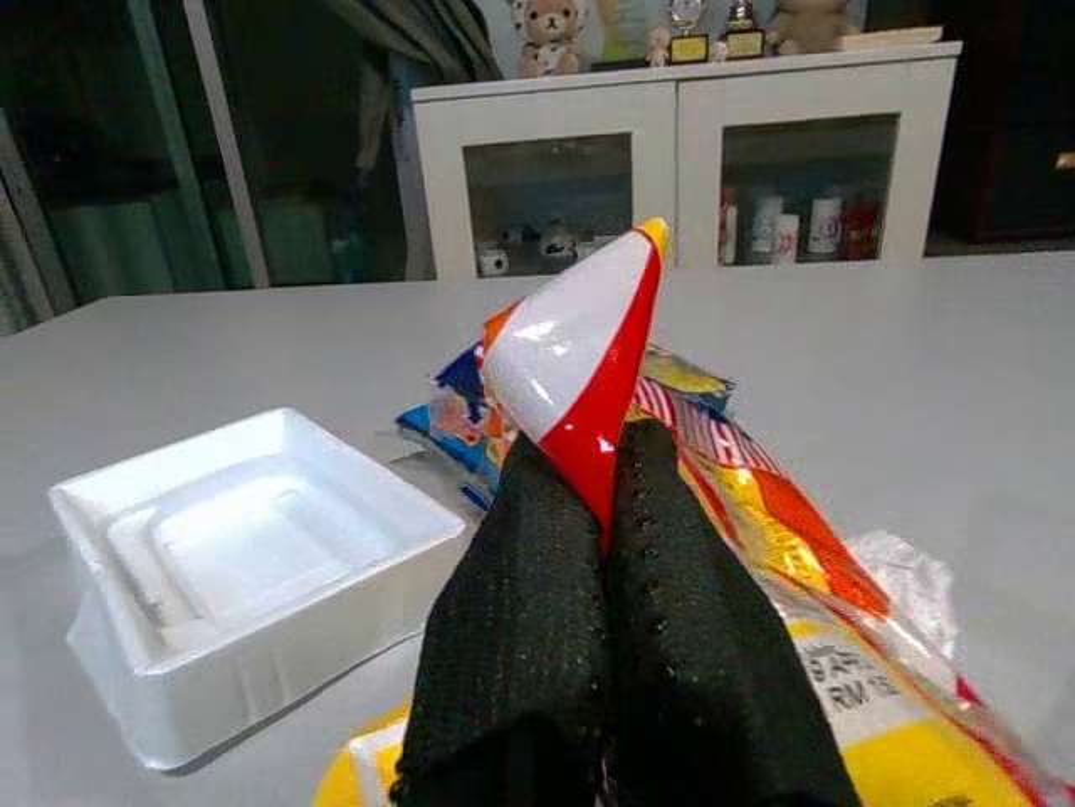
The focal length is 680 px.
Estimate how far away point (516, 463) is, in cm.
8.0
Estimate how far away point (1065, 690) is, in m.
0.194
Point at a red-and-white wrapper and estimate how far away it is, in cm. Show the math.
Position in the image: (582, 362)
Endpoints: (484, 340), (638, 373)
Size in the image = √((638 − 484)² + (373 − 340)²) = 157 px
Actual size ≈ 1.9 cm
Depth = focal length × actual size / size in the image = 680 × 1.9 / 157 = 8.2 cm
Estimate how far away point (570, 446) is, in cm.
7.4
